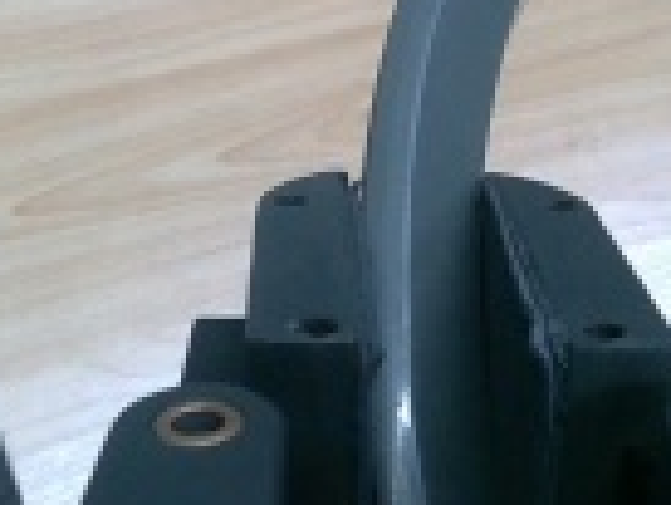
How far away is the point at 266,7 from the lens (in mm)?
428

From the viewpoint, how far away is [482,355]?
98mm

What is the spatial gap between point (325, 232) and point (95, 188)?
0.964ft

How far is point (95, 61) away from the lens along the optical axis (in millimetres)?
402

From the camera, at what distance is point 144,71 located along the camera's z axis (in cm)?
40.4

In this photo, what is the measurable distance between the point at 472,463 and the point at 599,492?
14mm

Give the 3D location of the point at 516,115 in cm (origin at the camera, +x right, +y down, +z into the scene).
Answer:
(7.3, -5.5, 42.8)

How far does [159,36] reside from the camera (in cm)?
41.2

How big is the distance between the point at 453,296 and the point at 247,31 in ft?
1.10

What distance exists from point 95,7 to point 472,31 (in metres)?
0.33

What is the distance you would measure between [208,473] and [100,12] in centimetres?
36.8

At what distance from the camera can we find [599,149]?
0.43 meters

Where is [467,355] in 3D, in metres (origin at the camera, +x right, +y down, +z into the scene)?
(0.012, 0.010, 0.098)

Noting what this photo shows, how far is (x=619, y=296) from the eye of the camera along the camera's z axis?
8.6 cm

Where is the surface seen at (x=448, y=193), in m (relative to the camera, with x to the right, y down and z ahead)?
(0.011, -0.006, 0.103)

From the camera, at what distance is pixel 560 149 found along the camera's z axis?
0.42 meters

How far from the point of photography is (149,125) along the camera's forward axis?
0.39m
